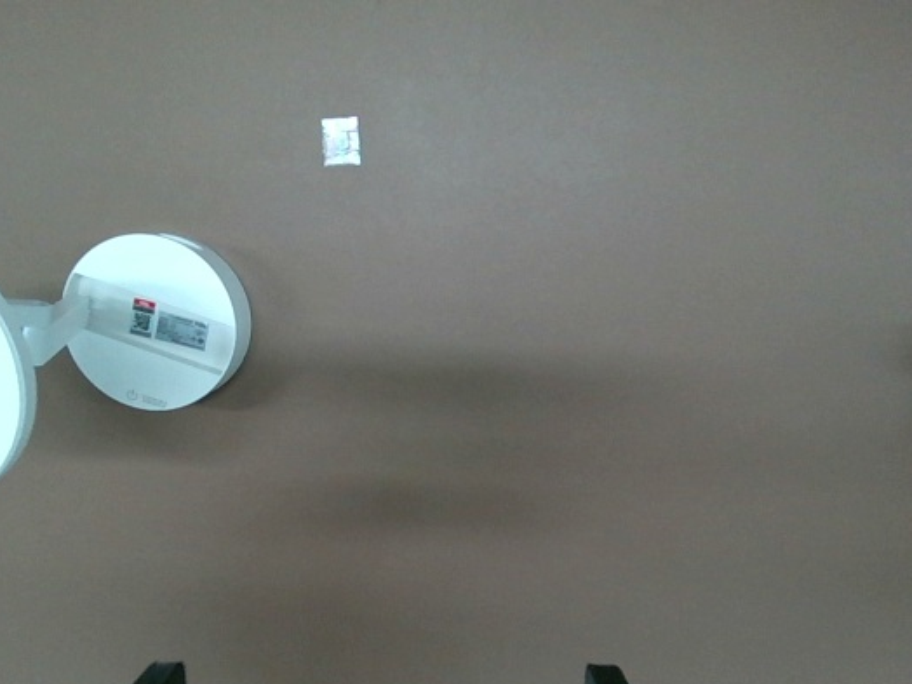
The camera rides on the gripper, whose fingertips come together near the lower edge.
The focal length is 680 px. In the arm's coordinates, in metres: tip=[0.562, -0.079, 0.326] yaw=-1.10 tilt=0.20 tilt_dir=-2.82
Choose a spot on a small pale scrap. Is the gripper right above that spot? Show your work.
Small pale scrap: pixel (342, 131)
Spot straight below the gripper: (429, 379)
Gap right in the image ≈ -0.054 m
Gap up in the image ≈ 0.168 m
Image right, in the arm's axes = (cos(yaw), sin(yaw)) = (cos(-1.10), sin(-1.10)) = (0.454, -0.891)
Image up, in the arm's axes = (-sin(yaw), cos(yaw)) = (0.891, 0.454)
Move = gap right · image right + gap up · image up = -0.054 · (0.454, -0.891) + 0.168 · (0.891, 0.454) = (0.125, 0.124) m
Target = tip + move = (0.562, -0.079) + (0.125, 0.124) = (0.687, 0.045) m
Distance to move = √(0.125² + 0.124²) = 0.176 m
Lined up (within 0.02 m)? 0.176 ≥ 0.02, so no
